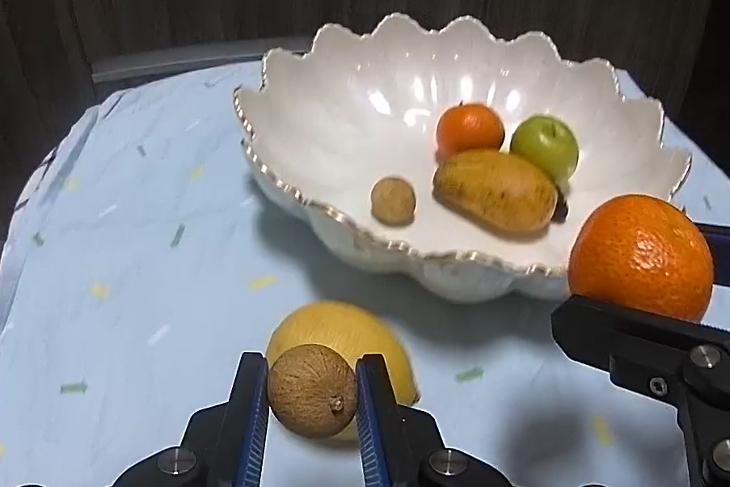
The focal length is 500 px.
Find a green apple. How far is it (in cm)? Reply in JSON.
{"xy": [543, 139], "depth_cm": 28.2}
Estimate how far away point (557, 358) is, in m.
0.224
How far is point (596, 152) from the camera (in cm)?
31.5
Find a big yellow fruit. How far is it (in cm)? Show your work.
Pixel: (350, 329)
Edge pixels: (279, 325), (409, 363)
Apparent span = √((409 - 279)² + (363 - 325)²) = 135 px
Actual span ≈ 5.3 cm
Depth = focal length · actual span / apparent span = 500 · 5.3 / 135 = 19.6 cm
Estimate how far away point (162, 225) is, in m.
0.301
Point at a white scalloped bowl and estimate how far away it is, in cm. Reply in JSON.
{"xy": [337, 117], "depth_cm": 35.8}
